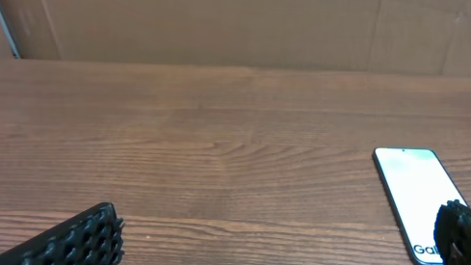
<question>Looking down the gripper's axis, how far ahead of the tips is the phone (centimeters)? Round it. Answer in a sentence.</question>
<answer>I'd say 20cm.</answer>
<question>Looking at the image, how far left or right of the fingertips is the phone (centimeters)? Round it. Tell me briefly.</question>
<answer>For the phone: 16cm to the right.</answer>
